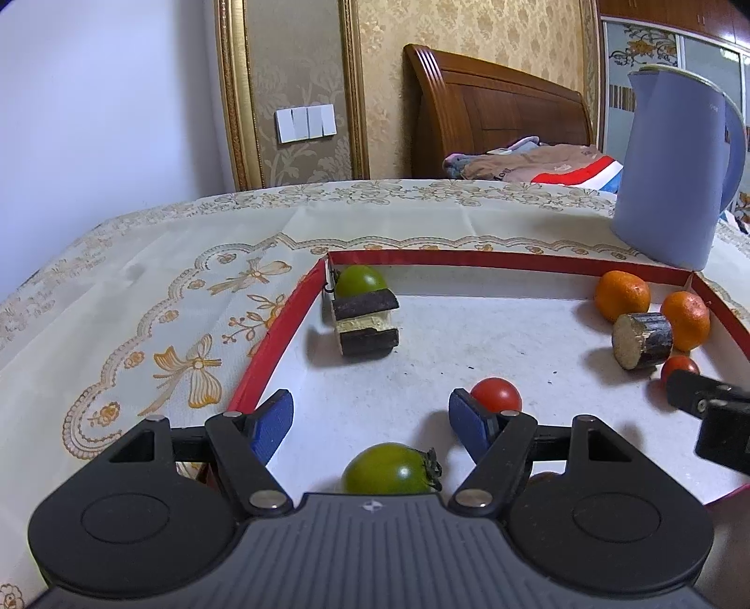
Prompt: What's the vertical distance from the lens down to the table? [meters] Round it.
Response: 0.14 m

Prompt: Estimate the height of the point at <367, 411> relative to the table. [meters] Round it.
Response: 0.00 m

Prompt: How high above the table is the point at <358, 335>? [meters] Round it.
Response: 0.02 m

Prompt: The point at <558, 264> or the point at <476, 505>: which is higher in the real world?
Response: the point at <476, 505>

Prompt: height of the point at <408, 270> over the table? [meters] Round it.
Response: 0.02 m

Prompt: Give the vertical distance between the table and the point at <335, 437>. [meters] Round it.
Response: 0.00 m

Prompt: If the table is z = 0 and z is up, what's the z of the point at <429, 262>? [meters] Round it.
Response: 0.03 m

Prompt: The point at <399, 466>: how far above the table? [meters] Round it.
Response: 0.03 m

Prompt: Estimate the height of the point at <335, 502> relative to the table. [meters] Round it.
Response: 0.08 m

